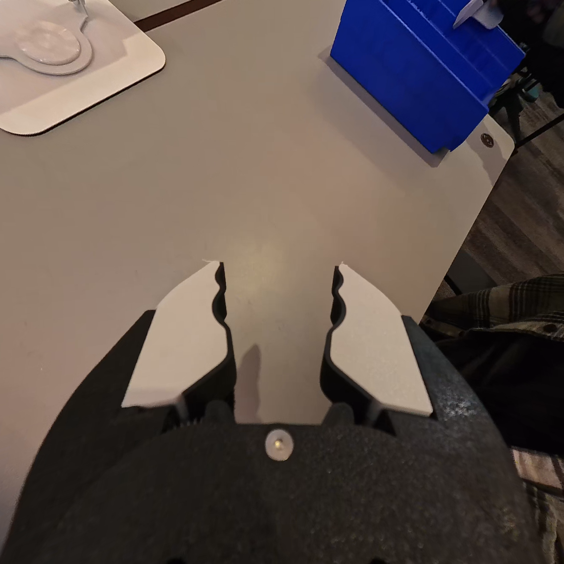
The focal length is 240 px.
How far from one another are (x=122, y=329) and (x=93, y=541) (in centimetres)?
25.3

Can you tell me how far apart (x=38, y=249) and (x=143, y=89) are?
245mm

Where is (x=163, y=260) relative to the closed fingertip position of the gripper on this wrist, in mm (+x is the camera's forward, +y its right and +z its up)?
(132, -137, 15)

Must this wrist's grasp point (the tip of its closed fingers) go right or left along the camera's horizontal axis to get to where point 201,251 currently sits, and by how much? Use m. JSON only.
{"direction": "left", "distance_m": 0.098}

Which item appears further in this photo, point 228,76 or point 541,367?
point 228,76

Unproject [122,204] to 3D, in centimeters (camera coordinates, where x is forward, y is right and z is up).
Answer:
(27.8, -18.7, 9.1)

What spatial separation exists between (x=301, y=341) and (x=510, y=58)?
627mm

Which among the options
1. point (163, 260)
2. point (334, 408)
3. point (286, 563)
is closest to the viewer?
point (286, 563)

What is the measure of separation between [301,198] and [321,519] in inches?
13.71

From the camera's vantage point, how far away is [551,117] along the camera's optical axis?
2.113 meters

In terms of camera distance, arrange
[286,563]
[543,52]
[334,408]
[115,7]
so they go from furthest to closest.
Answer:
[543,52] → [115,7] → [334,408] → [286,563]

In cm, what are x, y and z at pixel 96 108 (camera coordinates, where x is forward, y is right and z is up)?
(29.5, -23.1, 21.6)

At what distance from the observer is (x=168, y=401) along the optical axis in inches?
2.38

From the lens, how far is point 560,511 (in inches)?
8.49

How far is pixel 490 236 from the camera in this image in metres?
1.562

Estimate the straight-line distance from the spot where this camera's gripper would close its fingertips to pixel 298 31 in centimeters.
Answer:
52.3

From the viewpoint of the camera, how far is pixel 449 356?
1.325 ft

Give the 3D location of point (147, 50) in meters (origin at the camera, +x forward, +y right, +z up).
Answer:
(0.328, -0.187, 0.321)

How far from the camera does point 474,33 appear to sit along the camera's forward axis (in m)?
0.433

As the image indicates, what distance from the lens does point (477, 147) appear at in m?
0.490

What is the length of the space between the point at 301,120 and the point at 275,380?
0.390 m

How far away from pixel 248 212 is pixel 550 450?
42.8cm

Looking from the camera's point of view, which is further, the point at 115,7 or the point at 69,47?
the point at 115,7

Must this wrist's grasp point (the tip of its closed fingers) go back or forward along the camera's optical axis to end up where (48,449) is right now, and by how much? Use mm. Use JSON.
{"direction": "back", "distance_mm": 93}

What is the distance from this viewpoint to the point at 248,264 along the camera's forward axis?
302 millimetres

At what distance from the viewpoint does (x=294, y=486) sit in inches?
1.72
